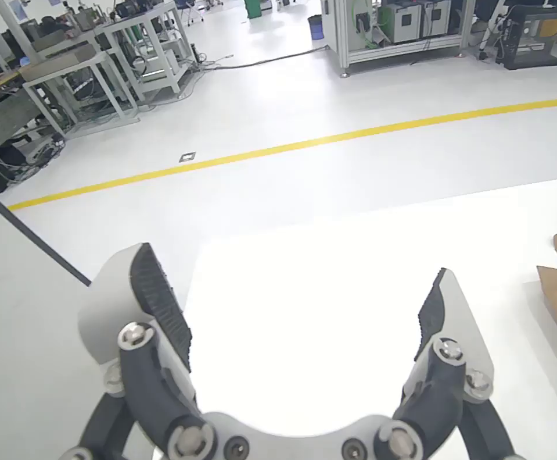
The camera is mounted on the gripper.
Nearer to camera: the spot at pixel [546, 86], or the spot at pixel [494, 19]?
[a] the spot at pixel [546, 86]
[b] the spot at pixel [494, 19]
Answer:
a
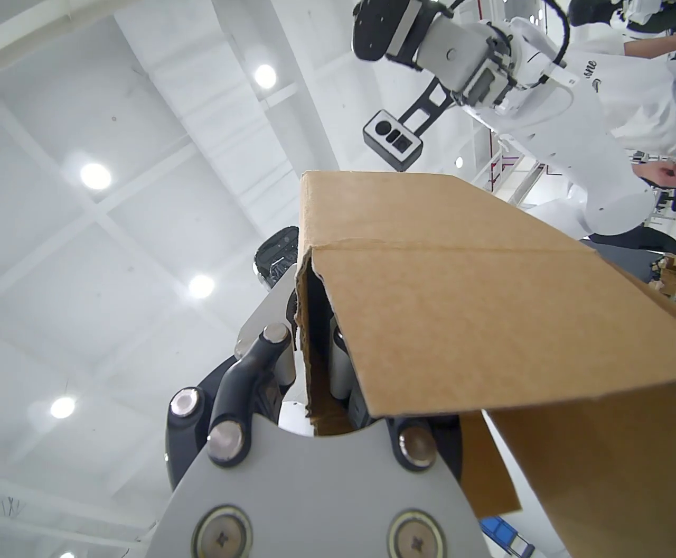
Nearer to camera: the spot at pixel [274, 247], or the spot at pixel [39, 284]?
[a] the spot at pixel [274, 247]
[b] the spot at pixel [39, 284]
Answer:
a
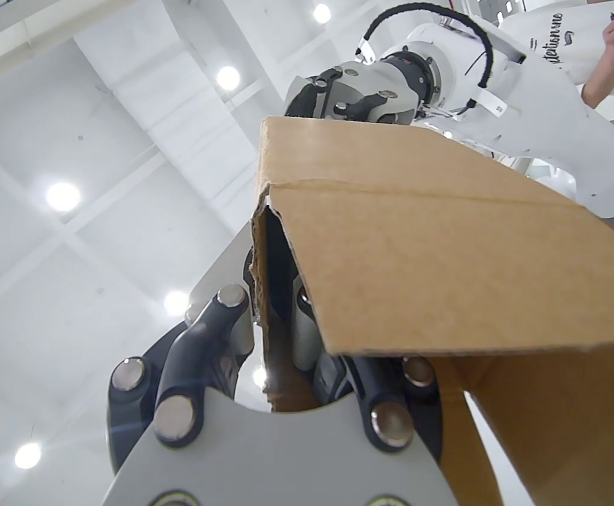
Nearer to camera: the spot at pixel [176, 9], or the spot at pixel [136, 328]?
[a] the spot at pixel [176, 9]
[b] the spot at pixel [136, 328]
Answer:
a
